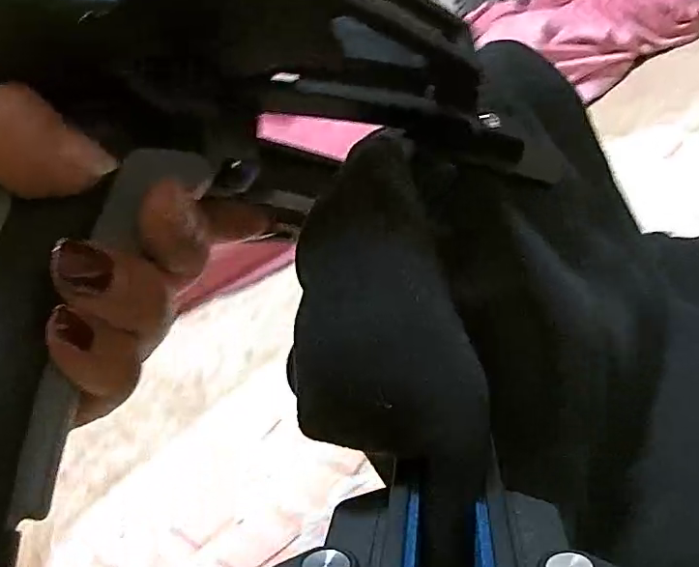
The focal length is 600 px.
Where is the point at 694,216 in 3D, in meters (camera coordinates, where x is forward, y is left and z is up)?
(0.378, -0.249, 0.051)

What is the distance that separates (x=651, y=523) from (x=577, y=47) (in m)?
1.005

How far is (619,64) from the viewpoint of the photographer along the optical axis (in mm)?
1035

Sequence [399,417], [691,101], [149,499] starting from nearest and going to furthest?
1. [399,417]
2. [149,499]
3. [691,101]

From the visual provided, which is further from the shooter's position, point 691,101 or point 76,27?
point 691,101

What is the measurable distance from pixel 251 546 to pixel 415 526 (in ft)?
0.627

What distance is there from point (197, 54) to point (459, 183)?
0.071 meters

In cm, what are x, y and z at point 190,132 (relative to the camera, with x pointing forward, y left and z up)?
(12.4, 3.5, 3.3)

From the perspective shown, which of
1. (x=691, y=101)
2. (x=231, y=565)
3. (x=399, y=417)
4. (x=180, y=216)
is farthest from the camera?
(x=691, y=101)

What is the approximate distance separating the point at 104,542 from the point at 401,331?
0.274 m

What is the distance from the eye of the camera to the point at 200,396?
1.411ft

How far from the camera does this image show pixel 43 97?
10.9 centimetres

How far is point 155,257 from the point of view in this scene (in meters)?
0.121

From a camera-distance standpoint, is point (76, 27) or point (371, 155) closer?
point (76, 27)

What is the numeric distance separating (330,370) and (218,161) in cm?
5.8

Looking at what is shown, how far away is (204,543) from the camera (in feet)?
0.870

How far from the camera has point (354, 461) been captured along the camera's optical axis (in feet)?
0.945

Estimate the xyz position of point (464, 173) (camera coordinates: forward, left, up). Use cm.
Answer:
(14.4, -2.8, 2.8)

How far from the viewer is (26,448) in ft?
0.328

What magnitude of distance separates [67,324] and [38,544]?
29.9 centimetres

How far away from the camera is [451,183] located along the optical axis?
0.143 meters

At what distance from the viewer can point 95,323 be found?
0.367 ft

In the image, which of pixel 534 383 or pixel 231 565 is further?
pixel 231 565
